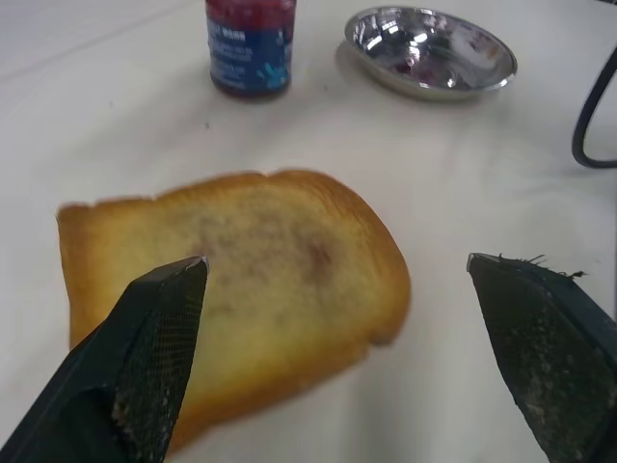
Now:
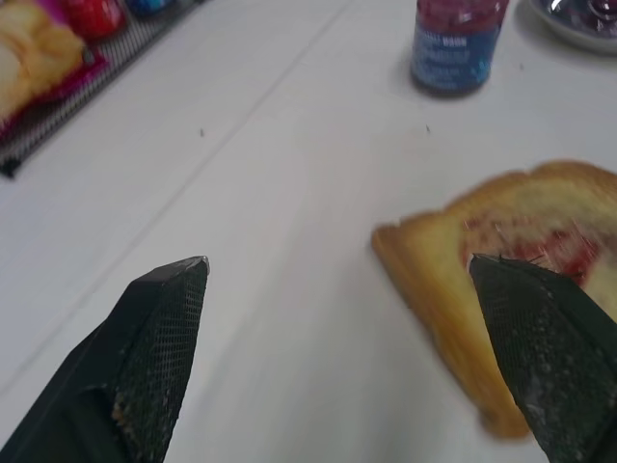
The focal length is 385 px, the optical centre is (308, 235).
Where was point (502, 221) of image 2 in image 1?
[215, 219]
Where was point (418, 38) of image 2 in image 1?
[208, 30]
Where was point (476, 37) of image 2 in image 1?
[257, 35]
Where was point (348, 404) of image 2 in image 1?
out of view
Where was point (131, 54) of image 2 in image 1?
out of view
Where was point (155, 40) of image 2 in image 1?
out of view
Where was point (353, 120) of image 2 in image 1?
[127, 101]
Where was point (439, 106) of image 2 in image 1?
[224, 105]
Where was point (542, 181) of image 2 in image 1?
[276, 186]
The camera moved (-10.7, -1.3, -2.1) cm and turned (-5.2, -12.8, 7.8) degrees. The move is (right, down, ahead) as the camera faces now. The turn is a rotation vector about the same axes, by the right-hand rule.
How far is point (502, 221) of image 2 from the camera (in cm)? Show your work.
Same point in image 1: (215, 219)
Lens distortion: small
Without the rotation = (215, 219) rotated by (5.2, 12.8, -7.8) degrees = (299, 191)
Shift in x = 299 - 502 = -203 px
Pixels from centre = 299 - 308 = -9 px
Depth = (focal length × move right - pixels from centre × move ahead) / shift = (385 × (-10.7) - (-9) × (-2.1)) / (-203) = (-4119.5 - 18.9) / (-203) = -4138.4 / (-203) = 20.4 cm
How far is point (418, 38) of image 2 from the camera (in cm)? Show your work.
Same point in image 1: (208, 30)
Lens distortion: small
Without the rotation = (208, 30) rotated by (5.2, 12.8, -7.8) degrees = (264, 3)
Shift in x = 264 - 418 = -154 px
Pixels from centre = 264 - 308 = -44 px
Depth = (focal length × move right - pixels from centre × move ahead) / shift = (385 × (-10.7) - (-44) × (-2.1)) / (-154) = (-4119.5 - 92.4) / (-154) = -4211.9 / (-154) = 27.3 cm
